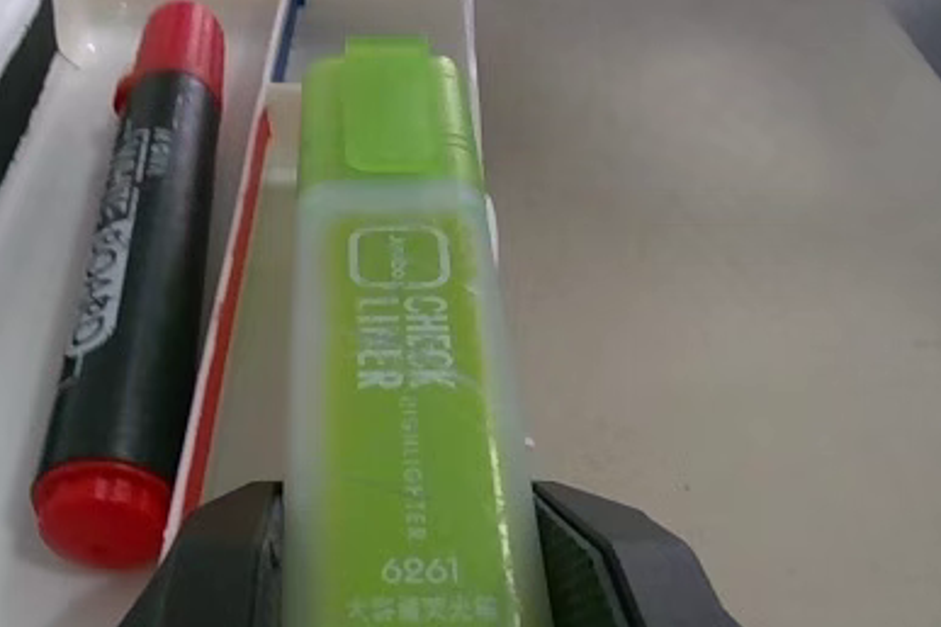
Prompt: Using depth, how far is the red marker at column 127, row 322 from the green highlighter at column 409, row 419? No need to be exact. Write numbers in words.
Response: two inches

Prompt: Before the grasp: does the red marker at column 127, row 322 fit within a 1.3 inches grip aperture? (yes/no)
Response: yes

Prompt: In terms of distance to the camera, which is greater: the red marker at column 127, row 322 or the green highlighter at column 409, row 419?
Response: the red marker

